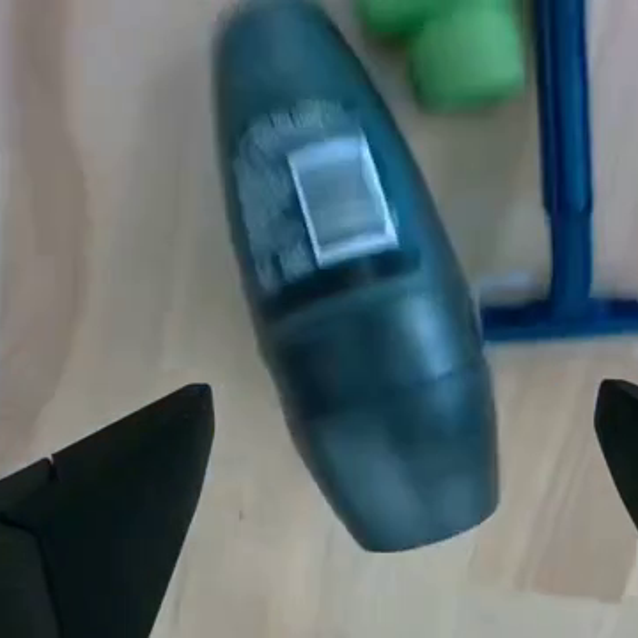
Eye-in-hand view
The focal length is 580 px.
1. Does the left half of the photo contain less or more of the green tube located at (442, 41) than the right half?
less
2. Say someone nudges the green tube located at (442, 41) straight toward the middle of the picture. Would it slide right or left?
left
3. Using screen coordinates where y increases downward, is the dy needed to move a cursor from the grey oval bottle located at (353, 328) to the blue razor located at (564, 178) negative or positive?
negative
4. If the wrist camera were rolled a full turn about its viewing axis before the shot, which side of the blue razor located at (564, 178) would the grey oval bottle located at (353, 328) appear on, left or right?
left
5. Looking through the back of a transparency of this image, is the grey oval bottle located at (353, 328) on the left or right of the blue razor located at (564, 178)?
right
6. Which of the blue razor located at (564, 178) or the green tube located at (442, 41) survives longer if the picture is cropped downward from its top?
the blue razor
